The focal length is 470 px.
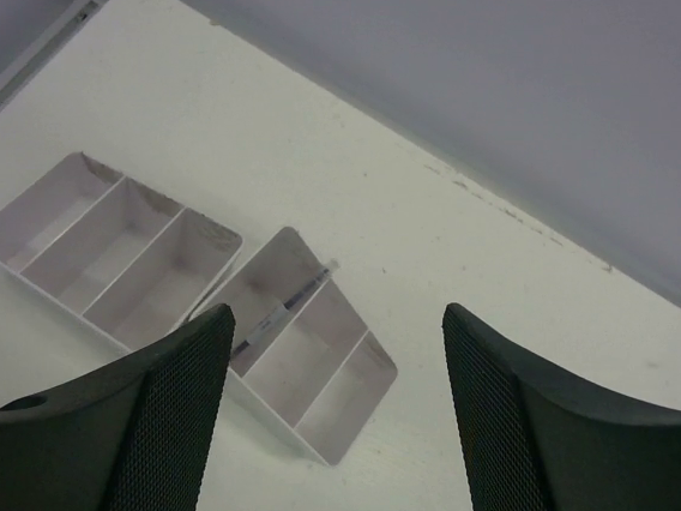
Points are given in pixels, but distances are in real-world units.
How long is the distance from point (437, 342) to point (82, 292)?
1.063ft

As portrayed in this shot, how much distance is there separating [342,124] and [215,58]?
0.490 ft

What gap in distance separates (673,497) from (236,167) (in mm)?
452

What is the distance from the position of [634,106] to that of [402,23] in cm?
23.8

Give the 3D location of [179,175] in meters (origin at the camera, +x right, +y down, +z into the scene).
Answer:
(-0.150, -0.074, 0.441)

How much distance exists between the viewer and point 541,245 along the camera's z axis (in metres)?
0.562

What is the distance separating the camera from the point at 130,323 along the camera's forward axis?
1.249 ft

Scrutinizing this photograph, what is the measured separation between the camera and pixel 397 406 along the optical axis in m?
0.438

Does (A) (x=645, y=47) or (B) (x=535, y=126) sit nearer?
(A) (x=645, y=47)

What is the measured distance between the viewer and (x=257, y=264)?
1.025 feet

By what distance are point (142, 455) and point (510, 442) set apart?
6.7 cm

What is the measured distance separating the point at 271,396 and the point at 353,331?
0.315 ft

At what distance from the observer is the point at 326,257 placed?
0.464 meters

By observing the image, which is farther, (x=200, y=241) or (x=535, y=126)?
(x=535, y=126)

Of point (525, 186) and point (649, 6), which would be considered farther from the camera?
point (525, 186)

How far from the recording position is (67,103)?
0.428 m

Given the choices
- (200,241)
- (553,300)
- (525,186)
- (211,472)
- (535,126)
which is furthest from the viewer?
(525,186)

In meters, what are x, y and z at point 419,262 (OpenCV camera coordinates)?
(0.084, 0.007, 0.497)

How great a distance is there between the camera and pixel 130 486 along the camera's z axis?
0.260 feet

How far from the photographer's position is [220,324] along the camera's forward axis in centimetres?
12.9

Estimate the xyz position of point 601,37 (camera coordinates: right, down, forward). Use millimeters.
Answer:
(225, -188, 392)

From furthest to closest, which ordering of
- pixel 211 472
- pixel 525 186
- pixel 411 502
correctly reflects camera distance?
pixel 525 186 > pixel 411 502 > pixel 211 472

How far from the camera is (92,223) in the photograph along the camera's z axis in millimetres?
338
